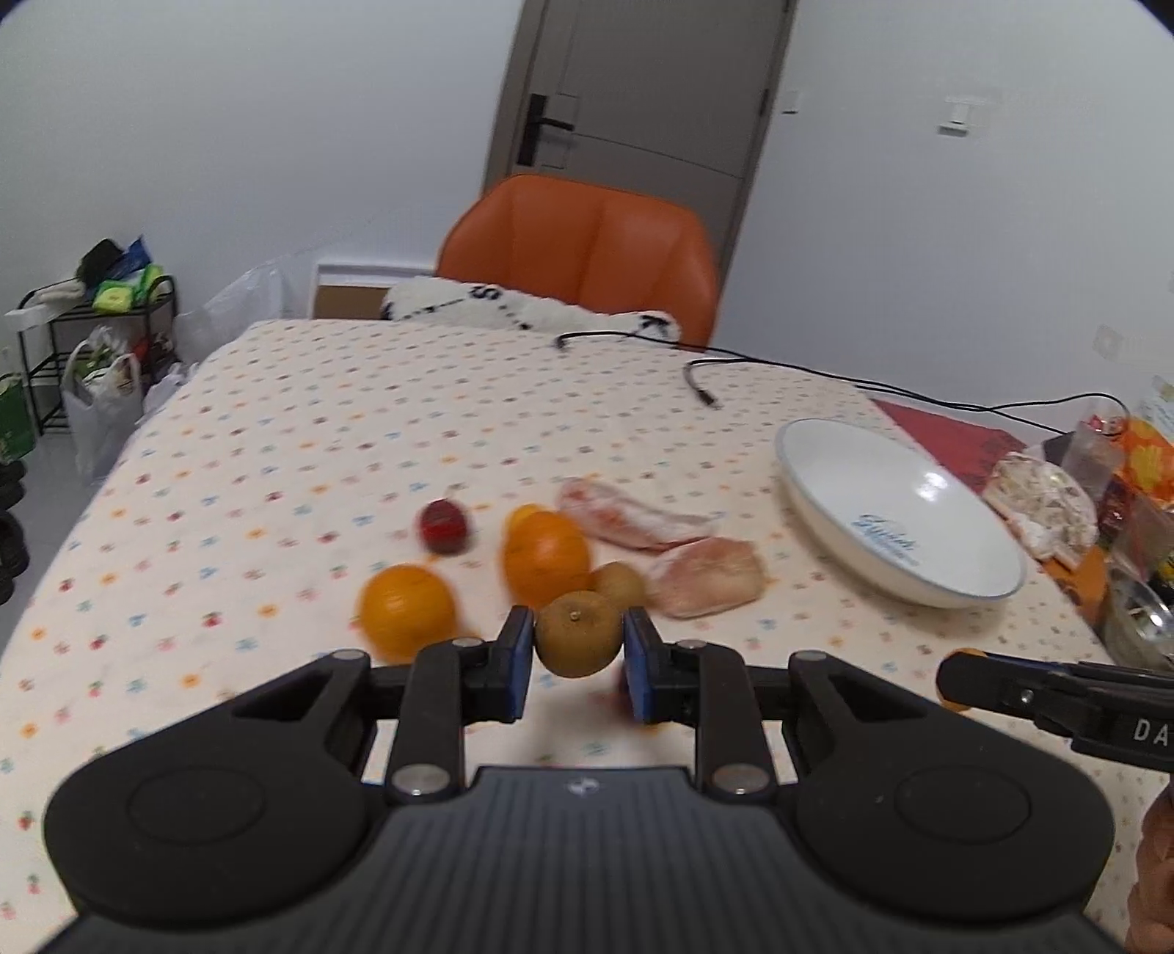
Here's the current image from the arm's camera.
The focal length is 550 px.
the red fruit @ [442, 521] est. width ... 24 mm
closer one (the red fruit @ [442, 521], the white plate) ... The red fruit
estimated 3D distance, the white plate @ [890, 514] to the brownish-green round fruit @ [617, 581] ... 258 mm
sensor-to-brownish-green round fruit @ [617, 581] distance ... 230 mm
